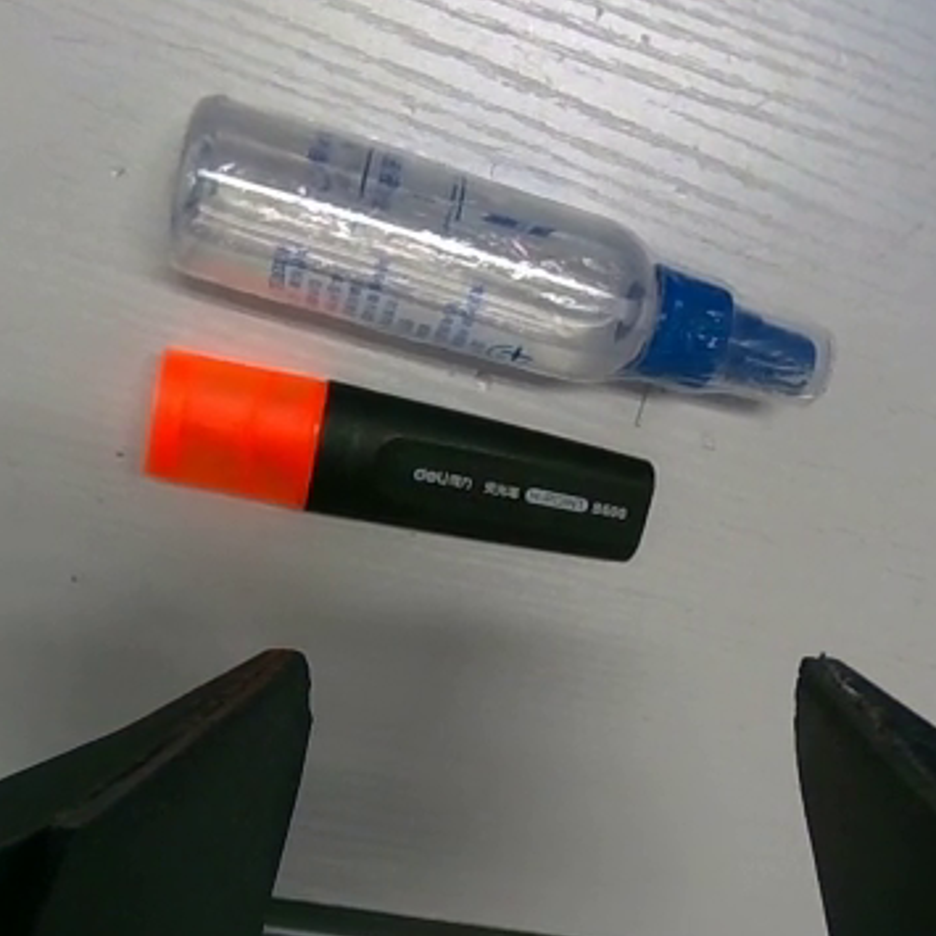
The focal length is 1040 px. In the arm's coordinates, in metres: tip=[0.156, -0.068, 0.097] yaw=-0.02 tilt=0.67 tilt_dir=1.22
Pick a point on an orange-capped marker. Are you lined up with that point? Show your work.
Orange-capped marker: at (402, 468)
Going straight down, the gripper lands at: (468, 546)
Offset right in the image ≈ -0.014 m
Offset up in the image ≈ 0.019 m
Image right, in the arm's axes = (cos(yaw), sin(yaw)) = (cos(-0.02), sin(-0.02)) = (1.000, -0.020)
Image up, in the arm's axes = (-sin(yaw), cos(yaw)) = (0.020, 1.000)
Move = offset right × image right + offset up × image up = -0.014 × (1.000, -0.020) + 0.019 × (0.020, 1.000) = (-0.014, 0.019) m
New position = tip + move = (0.156, -0.068) + (-0.014, 0.019) = (0.142, -0.049) m
Distance to move = √((-0.014)² + 0.019²) = 0.024 m
Lined up (within 0.02 m)? 0.024 ≥ 0.02, so no
